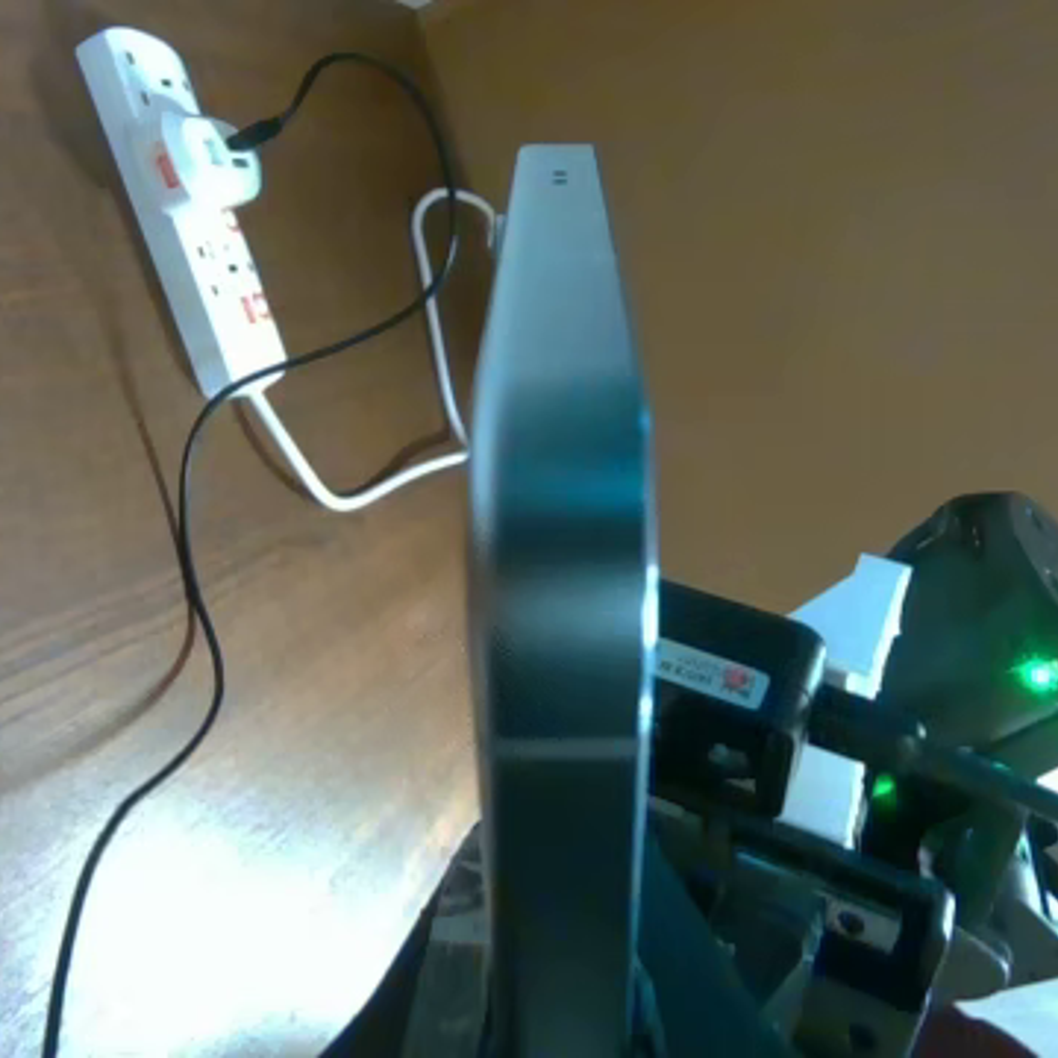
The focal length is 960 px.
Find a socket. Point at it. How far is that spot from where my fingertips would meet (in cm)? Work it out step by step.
Where the fingertips would meet: pixel (559, 868), depth ≈ 9.5 cm
Socket: pixel (192, 177), depth ≈ 50.7 cm
Ahead = object depth − fingertip depth = 50.7 − 9.5 = 41.2 cm
Right of the fingertips ≈ -20.0 cm
Down from the fingertips ≈ -22.2 cm
Total distance = √(ahead² + right² + down²) = √(41.2² + (-20.0)² + (-22.2)²) = 50.9 cm
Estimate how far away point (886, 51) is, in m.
0.801
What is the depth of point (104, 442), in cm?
48.6
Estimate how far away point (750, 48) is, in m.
0.836
